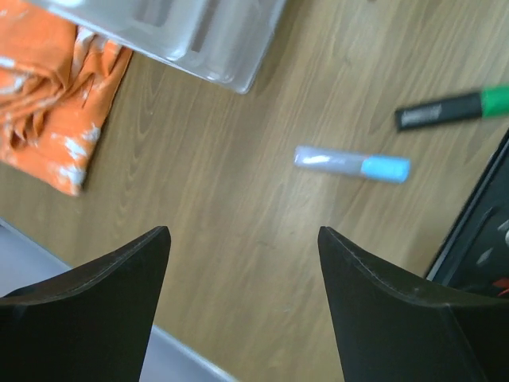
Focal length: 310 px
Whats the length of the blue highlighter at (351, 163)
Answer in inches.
4.8

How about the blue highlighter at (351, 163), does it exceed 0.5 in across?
yes

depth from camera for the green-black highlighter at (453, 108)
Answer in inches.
11.1

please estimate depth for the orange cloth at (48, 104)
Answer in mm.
428

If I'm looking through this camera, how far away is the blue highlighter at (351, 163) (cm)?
32.8

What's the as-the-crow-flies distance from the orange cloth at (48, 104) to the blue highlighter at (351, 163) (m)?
0.413

